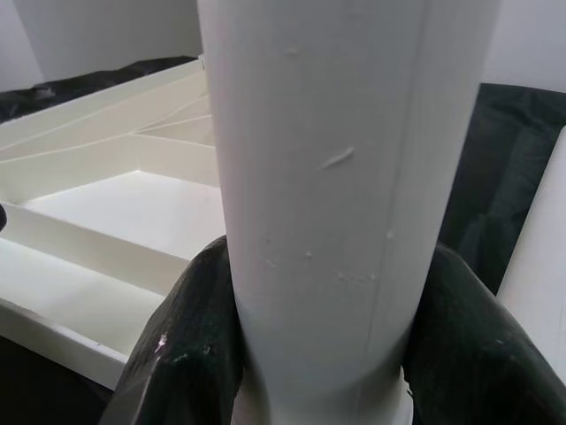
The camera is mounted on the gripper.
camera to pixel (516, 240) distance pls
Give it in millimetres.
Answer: The distance between the lens and pixel (516, 240) is 215 millimetres.
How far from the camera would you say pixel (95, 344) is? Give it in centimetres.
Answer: In this image, the depth of pixel (95, 344) is roughly 12.6 centimetres.
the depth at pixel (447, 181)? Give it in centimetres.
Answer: The range from the camera to pixel (447, 181) is 5.6 centimetres.
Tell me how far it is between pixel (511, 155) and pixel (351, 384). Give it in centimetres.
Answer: Pixel (511, 155) and pixel (351, 384) sit about 31.9 centimetres from each other.
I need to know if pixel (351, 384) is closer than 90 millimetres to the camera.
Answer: Yes.
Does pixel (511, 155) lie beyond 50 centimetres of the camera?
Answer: No.
